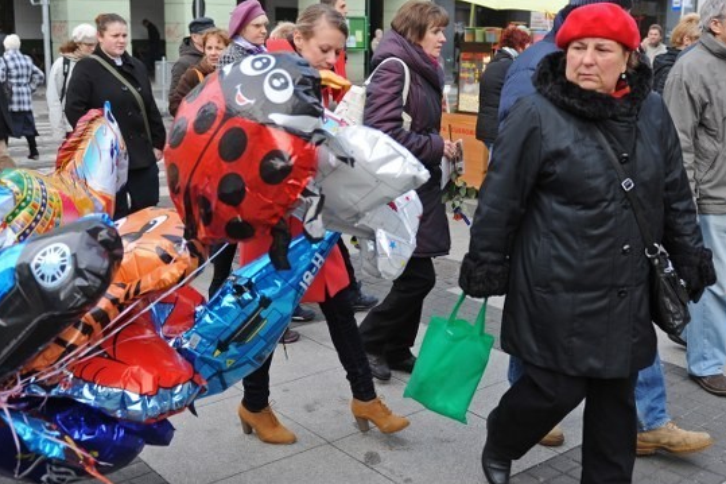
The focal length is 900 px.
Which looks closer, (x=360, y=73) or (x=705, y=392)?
(x=705, y=392)

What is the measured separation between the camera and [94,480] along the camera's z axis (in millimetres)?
3587

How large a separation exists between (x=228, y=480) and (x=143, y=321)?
1.14 m

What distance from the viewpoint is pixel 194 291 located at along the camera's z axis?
3.10 m

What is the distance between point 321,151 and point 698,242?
152 cm

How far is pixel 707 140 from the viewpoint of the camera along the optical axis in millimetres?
4666

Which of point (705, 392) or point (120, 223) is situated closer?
point (120, 223)

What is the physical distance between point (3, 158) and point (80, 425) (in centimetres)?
635

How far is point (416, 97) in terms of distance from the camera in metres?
4.44

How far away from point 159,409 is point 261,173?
75 centimetres

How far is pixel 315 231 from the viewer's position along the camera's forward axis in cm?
294

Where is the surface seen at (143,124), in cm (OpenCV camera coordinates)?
(-140, -75, 567)

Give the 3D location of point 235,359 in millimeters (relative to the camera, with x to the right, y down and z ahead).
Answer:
(-424, 388, 2967)

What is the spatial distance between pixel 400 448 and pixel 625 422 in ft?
3.40

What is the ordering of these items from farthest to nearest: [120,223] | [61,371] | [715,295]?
1. [715,295]
2. [120,223]
3. [61,371]

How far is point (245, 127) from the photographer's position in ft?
8.45

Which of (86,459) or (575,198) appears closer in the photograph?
(86,459)

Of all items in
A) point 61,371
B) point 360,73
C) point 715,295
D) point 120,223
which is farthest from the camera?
point 360,73

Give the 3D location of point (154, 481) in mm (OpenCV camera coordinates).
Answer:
(-847, 974, 3610)

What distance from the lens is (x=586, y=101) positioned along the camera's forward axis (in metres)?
3.16

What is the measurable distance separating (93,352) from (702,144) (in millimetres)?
3352

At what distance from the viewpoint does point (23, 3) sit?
2236cm

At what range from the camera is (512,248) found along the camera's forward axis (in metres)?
3.35
